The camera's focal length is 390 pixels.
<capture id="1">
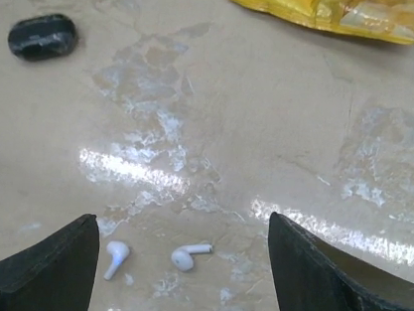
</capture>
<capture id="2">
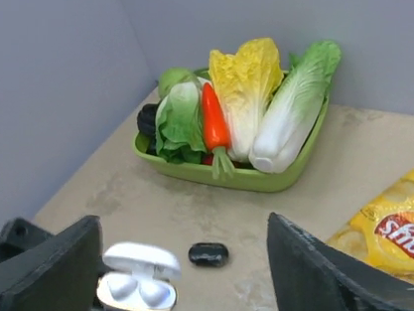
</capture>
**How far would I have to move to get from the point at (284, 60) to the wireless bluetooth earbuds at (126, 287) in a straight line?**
around 26.3 inches

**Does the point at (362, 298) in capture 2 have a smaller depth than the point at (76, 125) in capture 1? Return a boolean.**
true

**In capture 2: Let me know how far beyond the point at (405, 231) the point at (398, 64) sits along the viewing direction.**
around 5.3 inches

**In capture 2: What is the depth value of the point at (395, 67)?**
around 27.6 inches

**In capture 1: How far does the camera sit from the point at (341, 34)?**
around 13.0 inches

